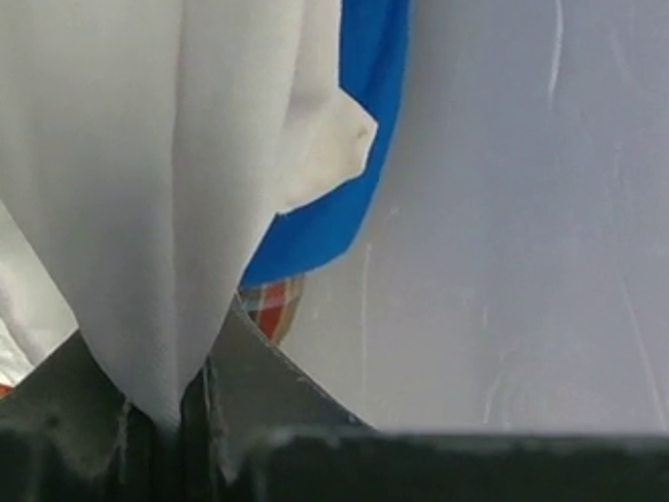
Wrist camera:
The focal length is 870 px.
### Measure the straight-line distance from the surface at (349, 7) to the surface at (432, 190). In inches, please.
~4.4 in.

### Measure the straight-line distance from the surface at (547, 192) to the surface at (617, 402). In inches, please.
~3.9 in.

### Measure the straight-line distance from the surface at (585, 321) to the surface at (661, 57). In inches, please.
~4.8 in.

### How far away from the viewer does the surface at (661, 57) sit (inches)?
~15.2 in.

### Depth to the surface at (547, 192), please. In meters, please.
~0.437 m.

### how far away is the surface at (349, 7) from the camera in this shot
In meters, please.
~0.437 m.

